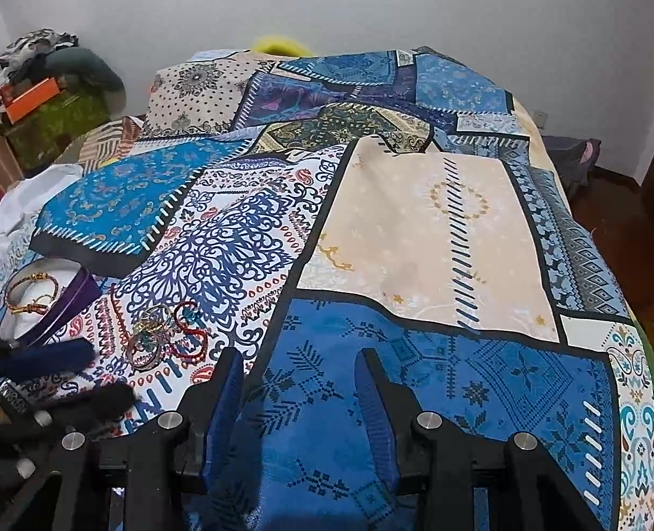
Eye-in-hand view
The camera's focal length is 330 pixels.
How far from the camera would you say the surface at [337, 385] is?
Roughly 0.133 m from the viewpoint.

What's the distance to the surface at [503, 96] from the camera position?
That's 0.547 m.

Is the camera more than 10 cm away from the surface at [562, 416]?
Yes.

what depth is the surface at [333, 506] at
Maybe 0.094 m.

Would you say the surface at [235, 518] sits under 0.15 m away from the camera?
Yes.

